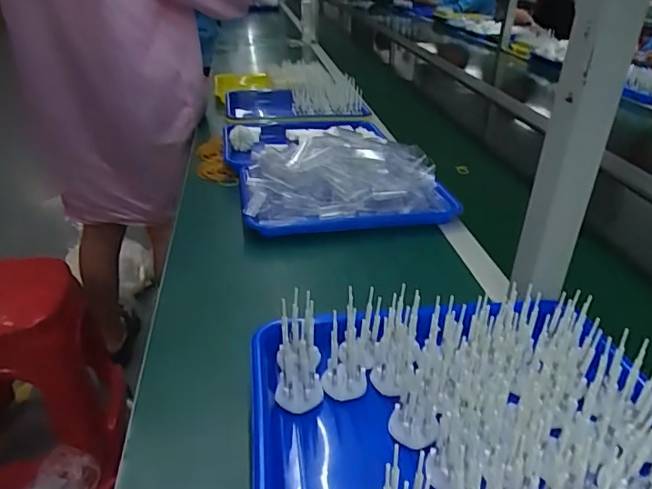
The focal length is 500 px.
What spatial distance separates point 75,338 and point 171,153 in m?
0.447

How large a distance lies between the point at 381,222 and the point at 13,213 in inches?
61.84

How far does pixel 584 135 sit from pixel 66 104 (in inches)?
41.99

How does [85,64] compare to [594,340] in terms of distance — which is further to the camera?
[85,64]

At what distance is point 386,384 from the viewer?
0.437 metres

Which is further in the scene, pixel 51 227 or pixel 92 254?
pixel 51 227

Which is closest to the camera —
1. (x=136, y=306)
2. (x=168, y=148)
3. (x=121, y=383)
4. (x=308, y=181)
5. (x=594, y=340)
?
(x=594, y=340)

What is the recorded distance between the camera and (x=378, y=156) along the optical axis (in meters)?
0.843

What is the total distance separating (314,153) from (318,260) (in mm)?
176

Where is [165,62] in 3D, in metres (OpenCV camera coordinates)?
(-0.353, -0.404, 1.145)

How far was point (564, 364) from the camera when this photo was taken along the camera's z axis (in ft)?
1.345

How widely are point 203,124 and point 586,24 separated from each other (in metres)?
0.972

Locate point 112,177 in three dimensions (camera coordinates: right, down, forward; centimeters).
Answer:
(-50.0, -15.7, 122.4)

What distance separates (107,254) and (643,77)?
1.869 m

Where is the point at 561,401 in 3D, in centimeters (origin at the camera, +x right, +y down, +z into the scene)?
(19.1, 12.8, 39.9)

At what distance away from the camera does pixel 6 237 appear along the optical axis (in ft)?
6.034

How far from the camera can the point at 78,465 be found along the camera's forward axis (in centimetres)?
111.3

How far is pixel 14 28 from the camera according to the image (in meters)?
1.088

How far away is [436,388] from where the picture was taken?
413mm

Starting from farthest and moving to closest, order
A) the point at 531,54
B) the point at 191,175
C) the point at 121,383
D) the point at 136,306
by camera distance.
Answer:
the point at 531,54
the point at 136,306
the point at 121,383
the point at 191,175

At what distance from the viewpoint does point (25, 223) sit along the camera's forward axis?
1836mm

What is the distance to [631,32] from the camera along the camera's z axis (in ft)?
1.303

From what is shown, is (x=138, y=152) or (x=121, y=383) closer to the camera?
(x=138, y=152)
